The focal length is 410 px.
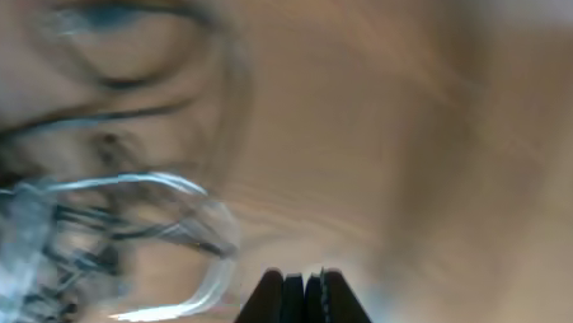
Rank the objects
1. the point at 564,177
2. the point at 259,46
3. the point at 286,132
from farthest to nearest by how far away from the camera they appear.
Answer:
the point at 564,177, the point at 286,132, the point at 259,46

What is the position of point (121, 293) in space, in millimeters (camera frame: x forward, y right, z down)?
(294, -114, 91)

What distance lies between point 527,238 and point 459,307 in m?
0.225

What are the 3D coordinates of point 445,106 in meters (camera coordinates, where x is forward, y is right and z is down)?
(0.546, 0.215, -0.075)

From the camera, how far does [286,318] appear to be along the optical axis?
0.074m

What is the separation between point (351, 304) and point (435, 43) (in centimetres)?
47.3

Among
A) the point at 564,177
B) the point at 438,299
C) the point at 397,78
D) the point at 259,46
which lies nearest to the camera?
the point at 259,46

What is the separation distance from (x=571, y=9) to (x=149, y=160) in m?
0.926

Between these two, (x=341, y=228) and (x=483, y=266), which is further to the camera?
(x=483, y=266)

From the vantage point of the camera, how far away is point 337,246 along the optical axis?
18.15 inches

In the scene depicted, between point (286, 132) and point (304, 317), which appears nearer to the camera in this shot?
point (304, 317)

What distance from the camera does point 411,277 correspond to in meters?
0.620

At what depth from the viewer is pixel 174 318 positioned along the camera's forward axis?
333 millimetres

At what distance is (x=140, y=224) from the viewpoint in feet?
0.947

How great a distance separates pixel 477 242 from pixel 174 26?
2.383ft

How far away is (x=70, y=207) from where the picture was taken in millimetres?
254

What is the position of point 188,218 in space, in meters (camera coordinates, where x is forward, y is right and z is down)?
(0.315, -0.073, 0.042)

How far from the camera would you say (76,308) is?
10.84 inches

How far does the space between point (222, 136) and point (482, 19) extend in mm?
439

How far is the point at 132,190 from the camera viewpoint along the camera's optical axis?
27.8 cm

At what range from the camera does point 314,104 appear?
0.372m

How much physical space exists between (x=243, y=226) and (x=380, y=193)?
0.203 metres

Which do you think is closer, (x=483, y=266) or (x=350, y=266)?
(x=350, y=266)
